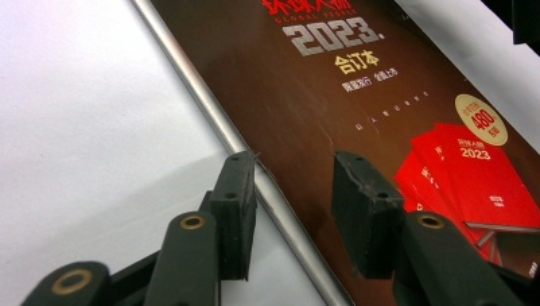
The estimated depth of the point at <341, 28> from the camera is 19cm.
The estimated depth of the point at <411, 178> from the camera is 15cm.
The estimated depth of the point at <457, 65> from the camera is 24cm.
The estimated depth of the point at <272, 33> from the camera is 16cm.
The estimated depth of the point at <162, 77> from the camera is 13cm.
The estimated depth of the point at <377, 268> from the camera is 7cm.
